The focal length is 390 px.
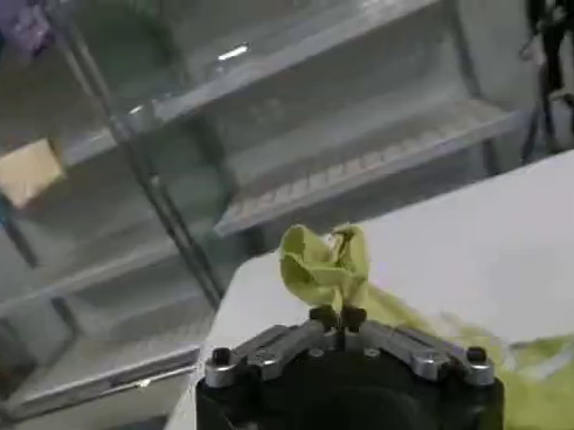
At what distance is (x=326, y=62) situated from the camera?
1.292 metres

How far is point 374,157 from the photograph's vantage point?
3.657 ft

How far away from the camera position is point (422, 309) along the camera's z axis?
39.1 centimetres

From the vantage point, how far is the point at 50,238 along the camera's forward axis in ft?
5.346

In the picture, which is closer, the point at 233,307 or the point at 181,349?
the point at 233,307

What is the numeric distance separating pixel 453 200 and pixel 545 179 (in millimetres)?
125

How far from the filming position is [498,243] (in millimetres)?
432

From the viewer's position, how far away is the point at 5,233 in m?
1.646

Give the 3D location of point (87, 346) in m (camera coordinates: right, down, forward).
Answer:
(-0.890, 0.589, 1.772)

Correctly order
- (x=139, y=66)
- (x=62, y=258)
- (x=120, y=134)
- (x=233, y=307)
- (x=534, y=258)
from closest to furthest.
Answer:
(x=534, y=258) → (x=233, y=307) → (x=120, y=134) → (x=139, y=66) → (x=62, y=258)

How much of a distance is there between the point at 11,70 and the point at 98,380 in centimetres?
116.3

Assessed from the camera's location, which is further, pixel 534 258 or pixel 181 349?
pixel 181 349

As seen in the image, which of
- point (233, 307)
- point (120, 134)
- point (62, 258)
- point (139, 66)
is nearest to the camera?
point (233, 307)

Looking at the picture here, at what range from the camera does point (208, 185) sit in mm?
1354

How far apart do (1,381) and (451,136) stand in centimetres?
237.2

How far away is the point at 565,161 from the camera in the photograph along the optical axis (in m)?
0.528

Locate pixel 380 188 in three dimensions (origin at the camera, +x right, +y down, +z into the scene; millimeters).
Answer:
(346, -96, 1404)

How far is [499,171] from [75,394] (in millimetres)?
1822

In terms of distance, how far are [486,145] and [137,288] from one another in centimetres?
146.8

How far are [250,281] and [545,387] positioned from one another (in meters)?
0.424

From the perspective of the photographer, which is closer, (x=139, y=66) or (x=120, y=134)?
(x=120, y=134)

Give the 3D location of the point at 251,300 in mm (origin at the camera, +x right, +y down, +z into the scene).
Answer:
(-49, 123, 554)

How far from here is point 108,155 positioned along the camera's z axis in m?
1.456
